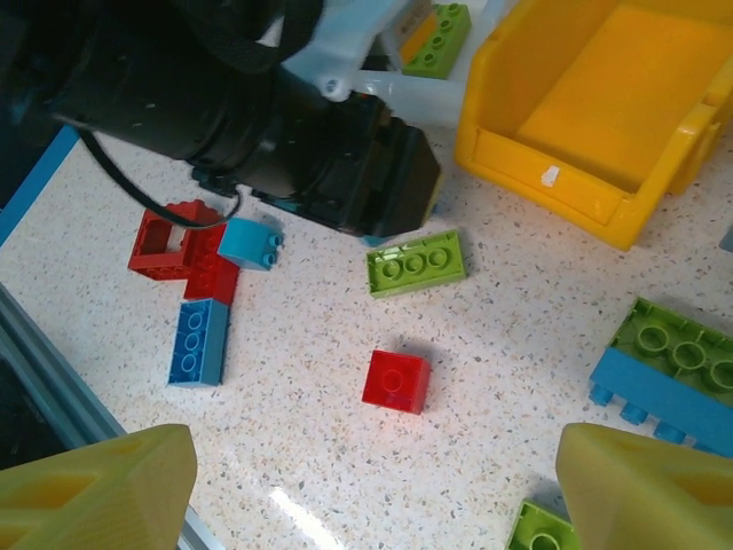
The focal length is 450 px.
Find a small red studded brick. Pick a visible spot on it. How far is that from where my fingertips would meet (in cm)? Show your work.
Where the fingertips would meet: at (374, 446), depth ≈ 9.3 cm
Small red studded brick: at (396, 380), depth ≈ 26.0 cm
Ahead = object depth − fingertip depth = 26.0 − 9.3 = 16.7 cm
Right of the fingertips ≈ 1.5 cm
Down from the fingertips ≈ 2.4 cm
Total distance = √(ahead² + right² + down²) = √(16.7² + 1.5² + 2.4²) = 16.9 cm
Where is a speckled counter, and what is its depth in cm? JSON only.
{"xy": [515, 345], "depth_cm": 26.3}
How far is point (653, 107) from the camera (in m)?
0.276
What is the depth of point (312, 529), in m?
0.271
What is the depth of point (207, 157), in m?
0.175
